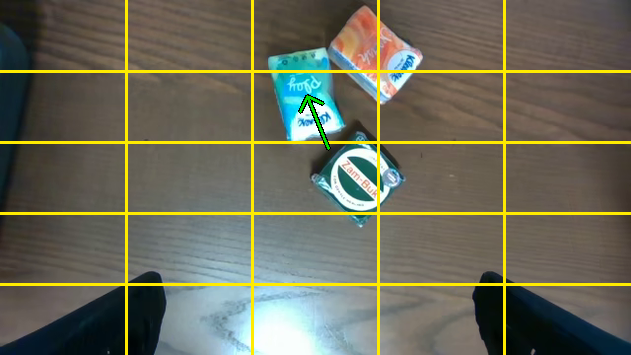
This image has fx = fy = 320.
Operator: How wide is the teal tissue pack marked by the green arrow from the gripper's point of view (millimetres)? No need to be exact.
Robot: 48
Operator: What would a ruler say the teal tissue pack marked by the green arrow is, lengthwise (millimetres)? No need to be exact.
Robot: 74
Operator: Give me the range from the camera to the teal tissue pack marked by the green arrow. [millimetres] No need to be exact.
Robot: 274
